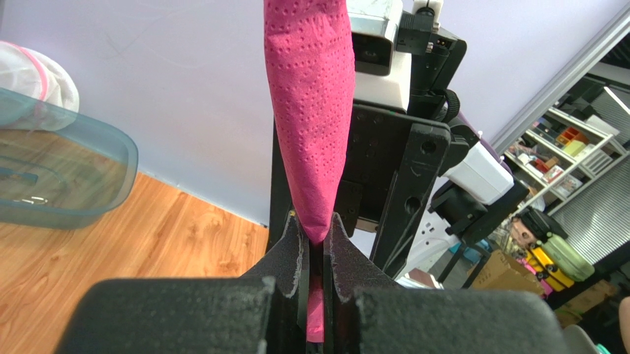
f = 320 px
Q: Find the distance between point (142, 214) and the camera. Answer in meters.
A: 0.611 m
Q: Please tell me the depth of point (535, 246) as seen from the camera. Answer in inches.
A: 144.5 in
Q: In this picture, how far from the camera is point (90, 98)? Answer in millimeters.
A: 667 mm
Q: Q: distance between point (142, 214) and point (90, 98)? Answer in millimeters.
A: 283 mm
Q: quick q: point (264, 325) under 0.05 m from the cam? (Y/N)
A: Y
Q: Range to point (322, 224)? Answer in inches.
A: 4.2 in
